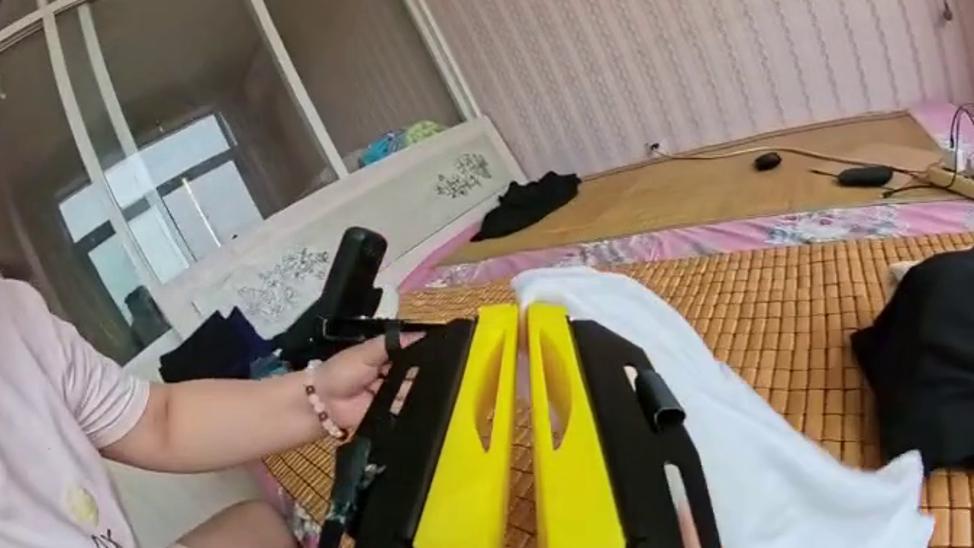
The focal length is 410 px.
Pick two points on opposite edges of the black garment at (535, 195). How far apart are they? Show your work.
Physical span ≈ 55.2 cm
Edges: (476, 233), (569, 174)
Apparent span = sqrt((569 - 476)^2 + (233 - 174)^2) = 110 px
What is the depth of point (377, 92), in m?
2.15
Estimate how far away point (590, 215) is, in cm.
149.5
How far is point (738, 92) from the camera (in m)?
1.38
